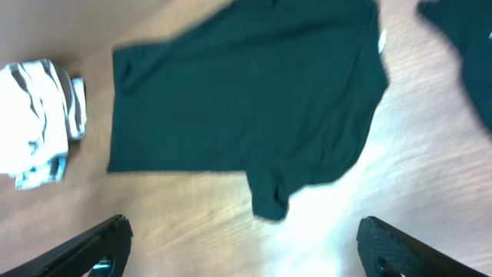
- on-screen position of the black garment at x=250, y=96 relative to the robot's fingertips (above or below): above
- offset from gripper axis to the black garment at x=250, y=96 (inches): right 0.4, down 2.5
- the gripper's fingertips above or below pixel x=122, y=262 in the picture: above
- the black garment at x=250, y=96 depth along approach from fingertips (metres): 0.426
